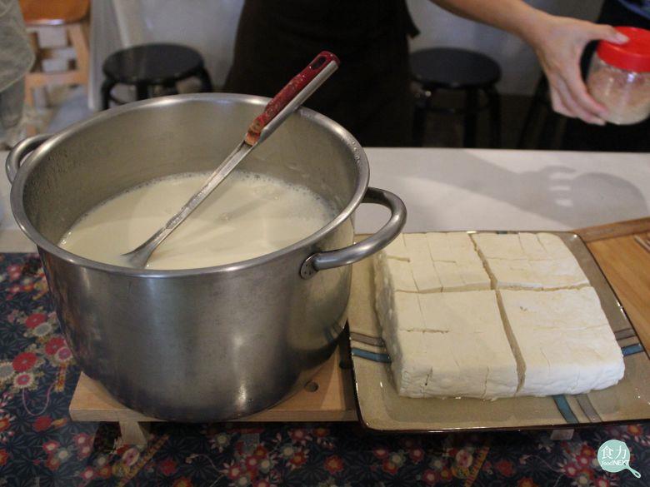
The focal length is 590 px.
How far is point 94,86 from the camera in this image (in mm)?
2797

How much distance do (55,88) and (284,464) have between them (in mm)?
3092

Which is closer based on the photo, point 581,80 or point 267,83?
point 581,80

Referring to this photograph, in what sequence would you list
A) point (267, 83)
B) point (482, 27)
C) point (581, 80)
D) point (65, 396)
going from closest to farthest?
point (65, 396) < point (581, 80) < point (267, 83) < point (482, 27)

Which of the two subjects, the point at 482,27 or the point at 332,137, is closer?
the point at 332,137

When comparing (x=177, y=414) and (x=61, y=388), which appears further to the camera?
(x=61, y=388)

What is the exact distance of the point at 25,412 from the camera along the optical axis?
2.72ft

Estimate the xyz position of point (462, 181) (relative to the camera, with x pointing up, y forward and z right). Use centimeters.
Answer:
(14, 132, 31)

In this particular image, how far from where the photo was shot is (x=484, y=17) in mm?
1294

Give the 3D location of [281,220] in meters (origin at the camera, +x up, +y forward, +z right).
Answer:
(0.04, 0.93, -0.07)

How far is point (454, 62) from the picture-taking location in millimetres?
2412

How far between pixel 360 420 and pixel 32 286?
636 mm

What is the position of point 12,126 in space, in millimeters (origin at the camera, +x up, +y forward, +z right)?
(252, 1270, -670)

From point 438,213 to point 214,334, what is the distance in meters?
0.73

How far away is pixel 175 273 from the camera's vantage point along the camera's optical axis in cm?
55

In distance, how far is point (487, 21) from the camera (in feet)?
4.26

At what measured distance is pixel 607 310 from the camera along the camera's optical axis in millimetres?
908

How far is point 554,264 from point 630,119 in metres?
0.38

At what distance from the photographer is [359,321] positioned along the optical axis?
866 mm

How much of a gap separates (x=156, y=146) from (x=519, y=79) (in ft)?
8.56

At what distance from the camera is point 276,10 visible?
152cm

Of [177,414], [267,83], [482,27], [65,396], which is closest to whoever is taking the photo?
[177,414]

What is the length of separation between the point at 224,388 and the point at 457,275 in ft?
1.34
